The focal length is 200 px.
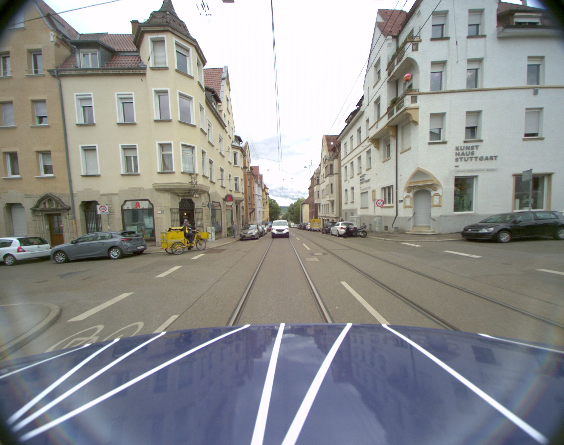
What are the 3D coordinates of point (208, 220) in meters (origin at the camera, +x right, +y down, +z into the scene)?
(-5.97, -0.37, 15.82)

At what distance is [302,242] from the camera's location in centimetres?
1540

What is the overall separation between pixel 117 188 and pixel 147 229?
10.7 feet

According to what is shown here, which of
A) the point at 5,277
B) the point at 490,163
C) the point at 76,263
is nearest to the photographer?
the point at 5,277

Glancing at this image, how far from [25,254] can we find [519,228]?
24083mm

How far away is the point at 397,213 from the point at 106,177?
20.7 metres

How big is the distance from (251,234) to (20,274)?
13167 mm

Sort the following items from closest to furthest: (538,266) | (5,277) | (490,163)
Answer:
(538,266)
(5,277)
(490,163)

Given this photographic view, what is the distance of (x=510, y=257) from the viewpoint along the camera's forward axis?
283 inches

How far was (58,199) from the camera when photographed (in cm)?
1307

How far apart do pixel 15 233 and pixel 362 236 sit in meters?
24.9

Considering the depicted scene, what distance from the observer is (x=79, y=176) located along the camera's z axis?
12.9 meters

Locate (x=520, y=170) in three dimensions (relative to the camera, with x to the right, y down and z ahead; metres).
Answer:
(15.20, -3.48, 12.69)

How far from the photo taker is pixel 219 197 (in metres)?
19.0

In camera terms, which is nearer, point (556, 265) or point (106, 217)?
point (556, 265)

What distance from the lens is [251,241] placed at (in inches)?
688

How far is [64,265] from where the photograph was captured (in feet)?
31.3

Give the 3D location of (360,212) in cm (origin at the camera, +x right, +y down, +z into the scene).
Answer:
(893, -138, 2276)

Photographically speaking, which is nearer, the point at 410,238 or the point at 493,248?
the point at 493,248

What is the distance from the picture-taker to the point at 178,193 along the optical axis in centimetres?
1312

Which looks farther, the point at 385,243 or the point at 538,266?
the point at 385,243

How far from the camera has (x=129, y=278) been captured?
667 cm

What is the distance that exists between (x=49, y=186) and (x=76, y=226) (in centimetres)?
303
